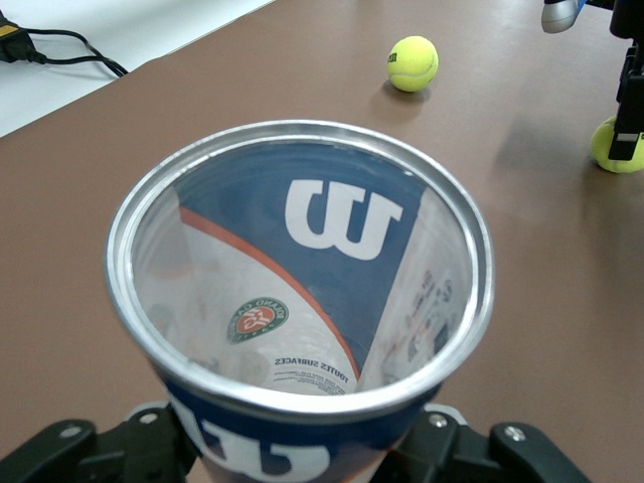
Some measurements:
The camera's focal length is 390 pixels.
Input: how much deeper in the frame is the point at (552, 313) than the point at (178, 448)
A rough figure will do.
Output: About 0.21 metres.
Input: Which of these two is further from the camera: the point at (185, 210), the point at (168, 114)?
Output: The point at (168, 114).
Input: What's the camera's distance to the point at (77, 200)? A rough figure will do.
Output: About 0.35 metres.
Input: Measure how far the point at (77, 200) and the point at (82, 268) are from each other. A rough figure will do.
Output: About 0.08 metres.
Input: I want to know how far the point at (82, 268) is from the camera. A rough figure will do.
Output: About 0.30 metres.
